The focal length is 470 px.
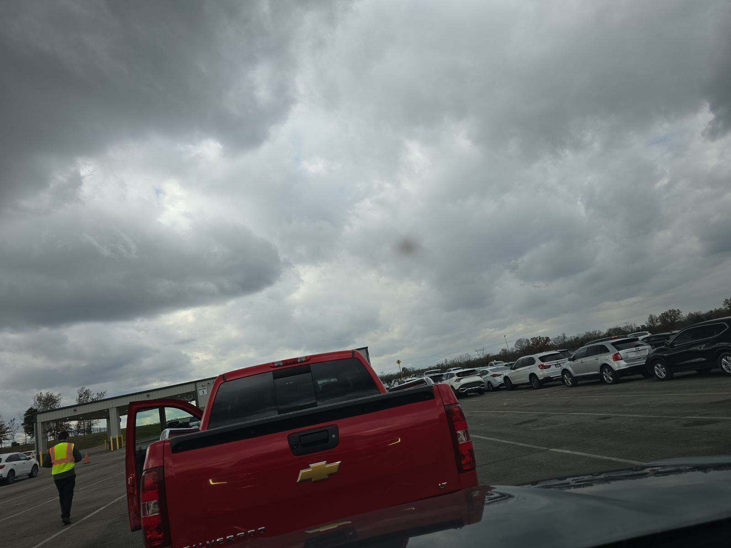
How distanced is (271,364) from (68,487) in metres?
8.60

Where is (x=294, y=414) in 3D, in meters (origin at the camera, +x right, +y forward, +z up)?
(-0.41, 2.74, -0.81)

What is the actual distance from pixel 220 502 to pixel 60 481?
9.86 m

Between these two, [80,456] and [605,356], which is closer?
[80,456]

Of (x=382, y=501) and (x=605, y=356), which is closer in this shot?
(x=382, y=501)

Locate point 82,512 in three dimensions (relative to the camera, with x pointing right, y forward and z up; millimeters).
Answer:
(-6798, 11359, -5714)

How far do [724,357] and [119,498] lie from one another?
18.1 meters

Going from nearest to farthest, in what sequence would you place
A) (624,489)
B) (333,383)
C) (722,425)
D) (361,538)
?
(361,538) < (624,489) < (333,383) < (722,425)

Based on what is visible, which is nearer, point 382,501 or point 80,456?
point 382,501

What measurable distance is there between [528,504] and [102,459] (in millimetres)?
40773

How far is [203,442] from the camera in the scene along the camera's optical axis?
2.63 meters

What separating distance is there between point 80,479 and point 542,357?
23.0 metres

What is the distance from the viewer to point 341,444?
270 cm

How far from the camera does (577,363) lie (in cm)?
2097

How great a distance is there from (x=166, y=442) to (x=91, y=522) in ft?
30.4

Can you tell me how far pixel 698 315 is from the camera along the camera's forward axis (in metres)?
62.4

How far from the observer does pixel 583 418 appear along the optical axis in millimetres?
11406

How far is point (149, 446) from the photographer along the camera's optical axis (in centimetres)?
266

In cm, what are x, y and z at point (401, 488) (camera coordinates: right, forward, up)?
(21, 275, -124)

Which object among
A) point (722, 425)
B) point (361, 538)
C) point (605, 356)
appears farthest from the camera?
point (605, 356)

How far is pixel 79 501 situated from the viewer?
13.5 m

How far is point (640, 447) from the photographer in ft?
24.3

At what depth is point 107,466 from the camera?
26.8 metres
